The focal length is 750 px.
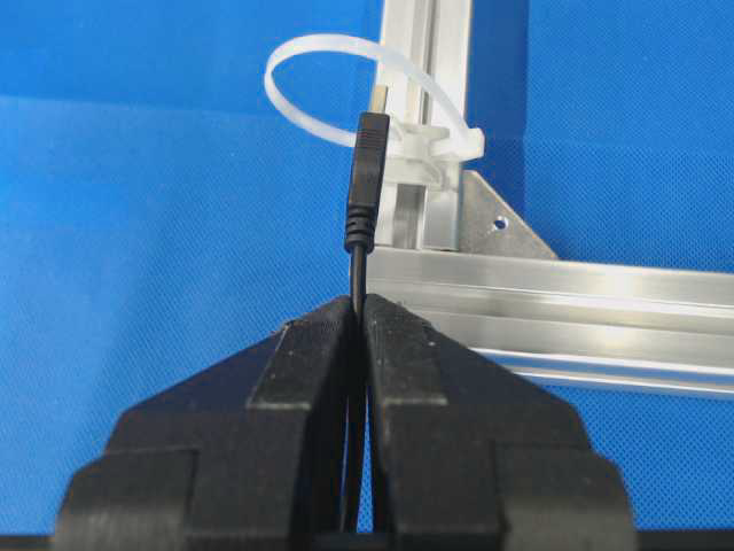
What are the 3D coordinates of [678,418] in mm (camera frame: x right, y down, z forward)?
(93, 39, 220)

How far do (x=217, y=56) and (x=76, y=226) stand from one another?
0.083m

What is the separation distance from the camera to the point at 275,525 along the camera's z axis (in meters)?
0.064

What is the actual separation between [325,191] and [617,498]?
0.199 metres

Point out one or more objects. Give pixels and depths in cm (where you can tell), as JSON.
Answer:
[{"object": "silver corner bracket", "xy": [499, 230], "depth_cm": 22.2}, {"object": "wire", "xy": [365, 178]}]

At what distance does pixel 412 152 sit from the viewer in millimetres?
220

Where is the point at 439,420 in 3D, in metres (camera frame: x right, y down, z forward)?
(0.008, 0.014, 0.080)

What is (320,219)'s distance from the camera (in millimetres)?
252

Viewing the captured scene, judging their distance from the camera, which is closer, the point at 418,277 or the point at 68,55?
the point at 418,277

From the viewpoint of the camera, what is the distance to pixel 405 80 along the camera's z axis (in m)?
0.243

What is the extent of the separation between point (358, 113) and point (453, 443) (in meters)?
0.208

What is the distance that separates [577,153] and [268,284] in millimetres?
115

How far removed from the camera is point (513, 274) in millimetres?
213

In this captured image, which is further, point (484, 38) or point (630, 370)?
point (484, 38)

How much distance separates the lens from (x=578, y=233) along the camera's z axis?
0.246 m

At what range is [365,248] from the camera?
0.539 ft

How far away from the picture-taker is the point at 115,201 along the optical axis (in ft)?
0.848

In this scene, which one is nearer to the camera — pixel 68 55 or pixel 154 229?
pixel 154 229
